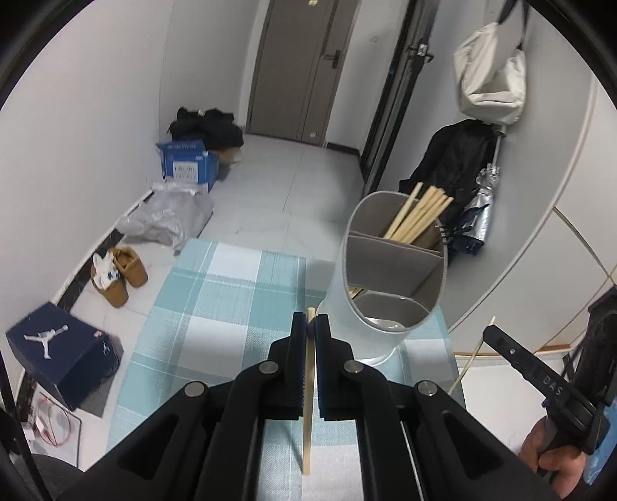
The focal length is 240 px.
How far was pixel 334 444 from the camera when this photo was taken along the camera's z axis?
19.6cm

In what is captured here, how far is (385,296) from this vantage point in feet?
0.685

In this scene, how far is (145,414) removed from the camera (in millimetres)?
166

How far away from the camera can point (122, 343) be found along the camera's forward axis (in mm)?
551

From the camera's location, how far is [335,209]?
1354mm

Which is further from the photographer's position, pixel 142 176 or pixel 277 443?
pixel 142 176

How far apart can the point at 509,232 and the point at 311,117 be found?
2243 millimetres

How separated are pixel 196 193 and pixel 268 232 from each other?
0.404 meters

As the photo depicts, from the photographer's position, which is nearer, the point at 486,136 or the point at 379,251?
the point at 379,251

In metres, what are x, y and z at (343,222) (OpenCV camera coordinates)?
(0.198, -0.221, 1.271)

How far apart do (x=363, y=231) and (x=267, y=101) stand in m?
2.425

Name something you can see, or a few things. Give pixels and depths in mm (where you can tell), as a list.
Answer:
- wooden chopstick (307, 405)
- grey bag (170, 216): 816 mm
- grey utensil holder (390, 270): 229 mm
- blue box (189, 166): 1078 mm
- dark shoe box (58, 355)
- checked tablecloth (216, 308): 283 mm

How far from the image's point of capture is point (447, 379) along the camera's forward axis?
0.871 feet

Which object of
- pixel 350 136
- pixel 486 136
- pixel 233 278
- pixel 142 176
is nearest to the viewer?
pixel 233 278

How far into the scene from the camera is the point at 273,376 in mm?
71

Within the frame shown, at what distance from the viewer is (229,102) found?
5.587ft

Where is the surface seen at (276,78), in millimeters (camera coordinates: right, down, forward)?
(-300, -1810, 1799)

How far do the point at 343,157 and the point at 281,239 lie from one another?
4.959ft
